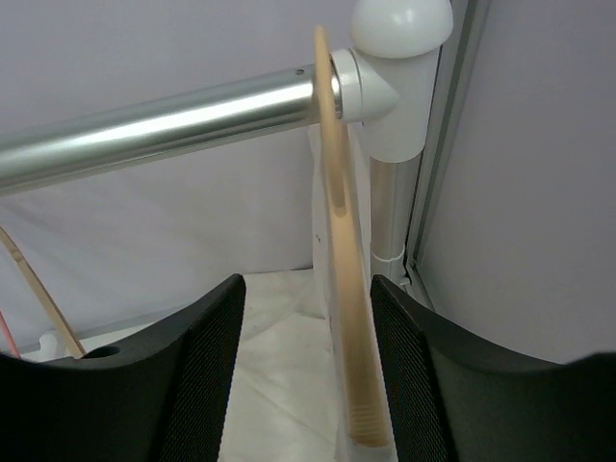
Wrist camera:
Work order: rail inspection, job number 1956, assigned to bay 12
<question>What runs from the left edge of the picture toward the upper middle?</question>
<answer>It is a shiny silver metal rod or tube.</answer>
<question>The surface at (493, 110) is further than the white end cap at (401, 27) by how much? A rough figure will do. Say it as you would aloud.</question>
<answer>twenty-four centimetres</answer>
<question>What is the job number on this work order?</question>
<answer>The job number is 1956.</answer>
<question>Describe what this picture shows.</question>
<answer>Two black gripper fingers point toward a hanging light-brown strip with a hooked top on a silver metal rail, which joins a white fitting in front of pale grey walls.</answer>
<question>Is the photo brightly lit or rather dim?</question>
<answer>Rather dim</answer>
